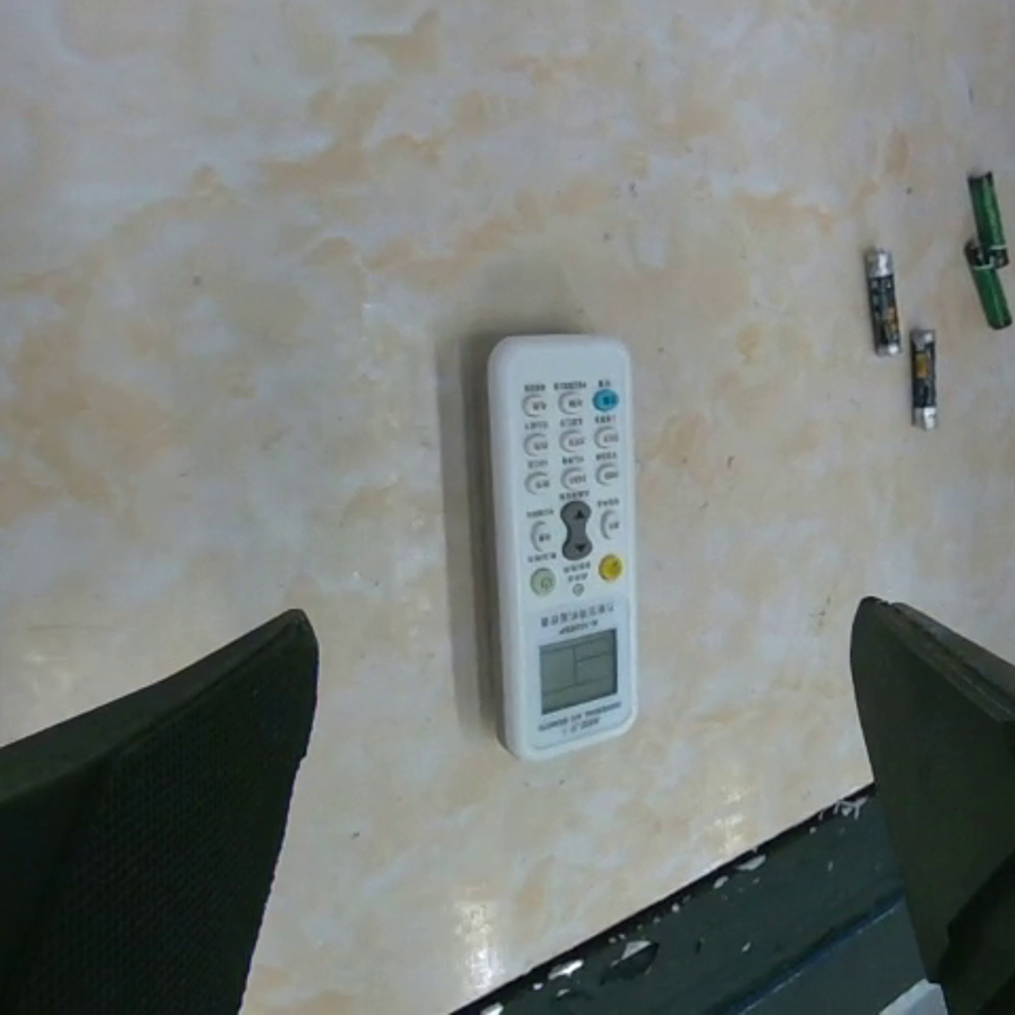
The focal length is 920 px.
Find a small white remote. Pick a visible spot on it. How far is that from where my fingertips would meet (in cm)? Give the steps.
Where the fingertips would meet: pixel (596, 626), depth ~ 14.9 cm
Small white remote: pixel (559, 375), depth ~ 27.1 cm
Ahead = object depth - fingertip depth = 27.1 - 14.9 = 12.2 cm
Right of the fingertips ~ -1.1 cm
Down from the fingertips ~ -5.8 cm
Straight-line distance = sqrt(ahead**2 + right**2 + down**2) = sqrt(12.2**2 + (-1.1)**2 + (-5.8)**2) = 13.6 cm
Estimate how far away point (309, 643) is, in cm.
14.0
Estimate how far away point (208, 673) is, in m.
0.113
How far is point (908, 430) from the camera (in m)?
0.403
